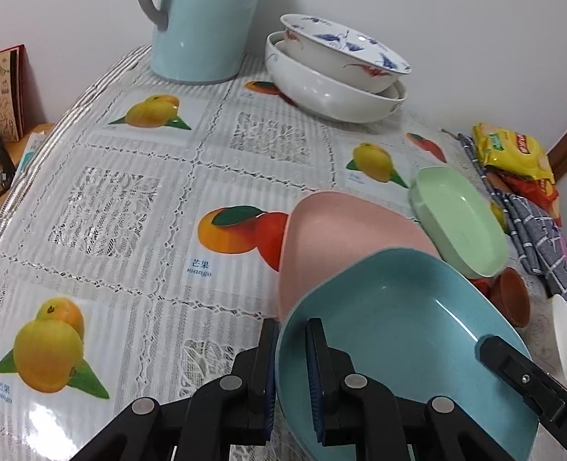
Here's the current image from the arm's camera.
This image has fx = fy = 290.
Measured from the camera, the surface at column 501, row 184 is 428 millimetres away.
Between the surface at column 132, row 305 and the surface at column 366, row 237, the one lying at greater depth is the surface at column 366, row 237.
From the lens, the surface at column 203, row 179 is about 225 millimetres away.
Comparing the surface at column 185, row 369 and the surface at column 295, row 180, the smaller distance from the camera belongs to the surface at column 185, row 369.
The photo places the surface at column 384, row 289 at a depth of 153 millimetres.
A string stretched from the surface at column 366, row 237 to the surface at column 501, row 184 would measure 416 millimetres.
